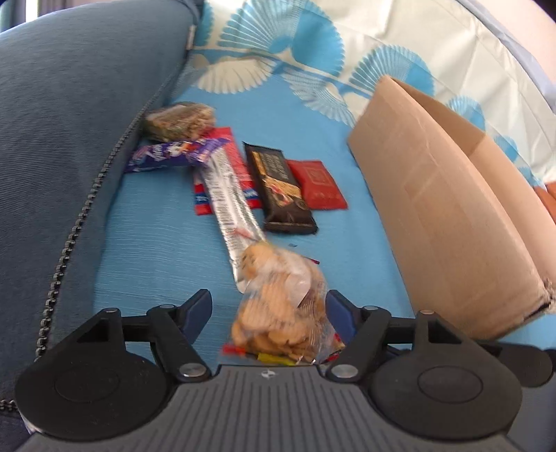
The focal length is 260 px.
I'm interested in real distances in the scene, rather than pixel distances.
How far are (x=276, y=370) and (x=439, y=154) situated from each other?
240mm

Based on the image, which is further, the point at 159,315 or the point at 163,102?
the point at 163,102

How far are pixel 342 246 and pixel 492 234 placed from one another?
14.5 cm

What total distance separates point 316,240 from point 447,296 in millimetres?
137

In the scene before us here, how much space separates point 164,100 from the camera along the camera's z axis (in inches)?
12.78

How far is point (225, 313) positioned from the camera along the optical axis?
0.577ft

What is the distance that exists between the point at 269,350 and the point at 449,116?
1.496 ft

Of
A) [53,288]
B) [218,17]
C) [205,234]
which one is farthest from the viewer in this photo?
[218,17]

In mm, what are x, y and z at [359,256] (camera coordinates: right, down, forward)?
(89, 24, 247)

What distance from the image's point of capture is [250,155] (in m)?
0.27

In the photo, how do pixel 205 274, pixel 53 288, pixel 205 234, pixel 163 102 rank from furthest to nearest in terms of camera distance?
1. pixel 163 102
2. pixel 205 234
3. pixel 205 274
4. pixel 53 288

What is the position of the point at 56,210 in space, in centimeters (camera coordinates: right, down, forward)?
(-12.7, -1.4, 11.4)

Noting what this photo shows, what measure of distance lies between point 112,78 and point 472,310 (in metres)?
0.35

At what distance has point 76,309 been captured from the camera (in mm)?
127

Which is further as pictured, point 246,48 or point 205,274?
point 246,48

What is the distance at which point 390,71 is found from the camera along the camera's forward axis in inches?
18.89

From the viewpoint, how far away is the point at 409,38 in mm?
426

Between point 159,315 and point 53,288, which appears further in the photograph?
point 53,288

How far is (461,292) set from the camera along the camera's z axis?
16.9 centimetres

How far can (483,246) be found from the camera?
0.15 metres

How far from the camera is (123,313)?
0.507 ft

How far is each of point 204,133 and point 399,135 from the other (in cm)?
23.2

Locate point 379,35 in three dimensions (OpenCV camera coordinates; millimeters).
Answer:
(251, -452, 424)
